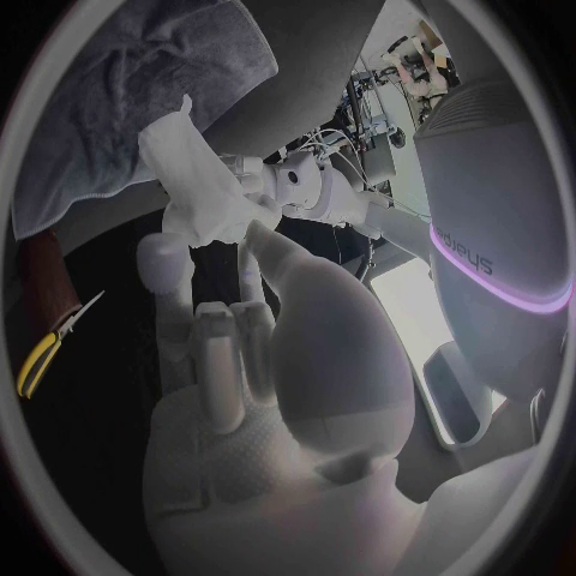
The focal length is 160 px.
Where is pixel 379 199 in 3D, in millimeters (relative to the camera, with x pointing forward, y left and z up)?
(396, -279, 205)

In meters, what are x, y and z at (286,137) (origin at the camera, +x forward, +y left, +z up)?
(0.520, -0.009, 0.462)

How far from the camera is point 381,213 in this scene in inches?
15.51

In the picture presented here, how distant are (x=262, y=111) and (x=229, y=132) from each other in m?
0.085

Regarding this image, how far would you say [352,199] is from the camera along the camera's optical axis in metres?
0.356

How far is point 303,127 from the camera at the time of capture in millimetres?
496

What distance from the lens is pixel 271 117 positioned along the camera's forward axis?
327 mm

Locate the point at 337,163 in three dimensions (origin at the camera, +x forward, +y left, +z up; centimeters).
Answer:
(129.1, -50.2, 92.3)

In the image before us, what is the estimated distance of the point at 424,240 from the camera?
344 millimetres

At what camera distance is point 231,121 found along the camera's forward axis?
0.262m

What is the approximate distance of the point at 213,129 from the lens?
24.8 cm

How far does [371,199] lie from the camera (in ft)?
1.303

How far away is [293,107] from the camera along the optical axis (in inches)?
12.80
